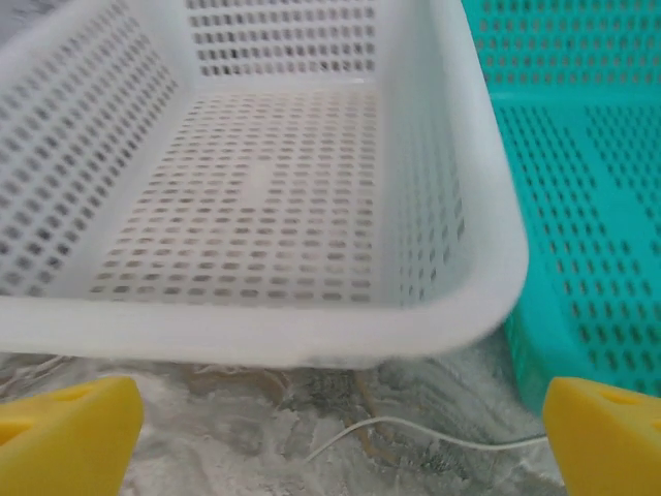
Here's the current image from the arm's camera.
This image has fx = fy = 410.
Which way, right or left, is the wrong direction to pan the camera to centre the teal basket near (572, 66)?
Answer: left
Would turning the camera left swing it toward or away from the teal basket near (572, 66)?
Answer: away from
